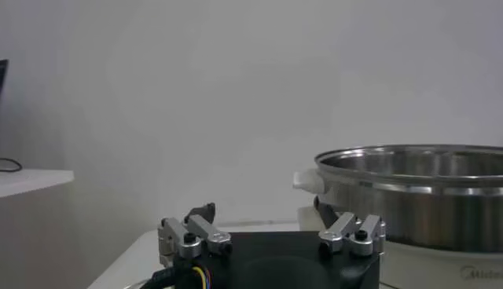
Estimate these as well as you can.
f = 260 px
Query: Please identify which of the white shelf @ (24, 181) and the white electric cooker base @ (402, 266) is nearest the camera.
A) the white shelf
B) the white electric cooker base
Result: B) the white electric cooker base
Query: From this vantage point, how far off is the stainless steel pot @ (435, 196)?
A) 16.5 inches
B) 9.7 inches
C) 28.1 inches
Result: B) 9.7 inches
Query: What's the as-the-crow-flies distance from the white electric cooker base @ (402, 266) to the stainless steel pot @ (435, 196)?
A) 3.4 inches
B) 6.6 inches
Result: A) 3.4 inches
